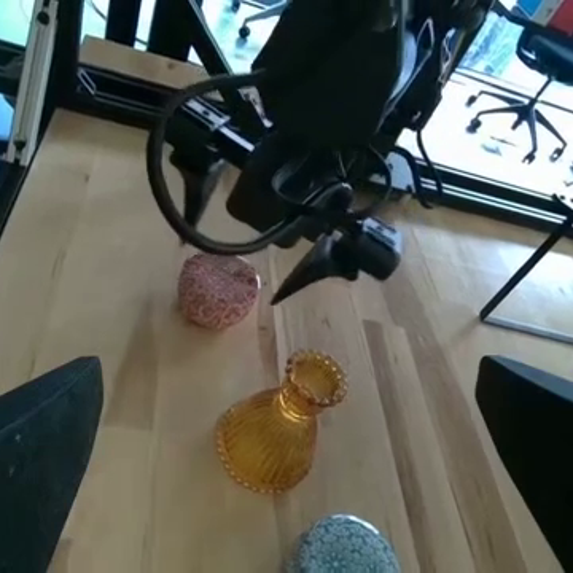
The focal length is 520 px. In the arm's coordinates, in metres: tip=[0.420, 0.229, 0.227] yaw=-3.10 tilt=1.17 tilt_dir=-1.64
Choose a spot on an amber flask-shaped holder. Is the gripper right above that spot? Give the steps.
Amber flask-shaped holder: at (268, 424)
Going straight down, the gripper lands: below the picture
Error right in the picture ~ 0.052 m
Error up in the picture ~ 0.108 m
Picture right, in the arm's axes = (cos(yaw), sin(yaw)) = (cos(-3.10), sin(-3.10)) = (-0.999, -0.042)
Picture up, in the arm's axes = (-sin(yaw), cos(yaw)) = (0.042, -0.999)
Move = error right * picture right + error up * picture up = 0.052 * (-0.999, -0.042) + 0.108 * (0.042, -0.999) = (-0.047, -0.110) m
Goal = tip + move = (0.420, 0.229) + (-0.047, -0.110) = (0.373, 0.119) m
Distance to move = sqrt((-0.047)**2 + (-0.110)**2) = 0.120 m
Lined up (within 0.02 m)? 0.120 >= 0.02, so no
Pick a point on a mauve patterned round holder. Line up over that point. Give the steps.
Mauve patterned round holder: at (218, 279)
Going straight down, the gripper lands: below the picture
Error right in the picture ~ 0.011 m
Error up in the picture ~ 0.222 m
Picture right, in the arm's axes = (cos(yaw), sin(yaw)) = (cos(-3.10), sin(-3.10)) = (-0.999, -0.042)
Picture up, in the arm's axes = (-sin(yaw), cos(yaw)) = (0.042, -0.999)
Move = error right * picture right + error up * picture up = 0.011 * (-0.999, -0.042) + 0.222 * (0.042, -0.999) = (-0.002, -0.222) m
Goal = tip + move = (0.420, 0.229) + (-0.002, -0.222) = (0.418, 0.007) m
Distance to move = sqrt((-0.002)**2 + (-0.222)**2) = 0.222 m
Lined up to begin with (within 0.02 m)? 0.222 >= 0.02, so no
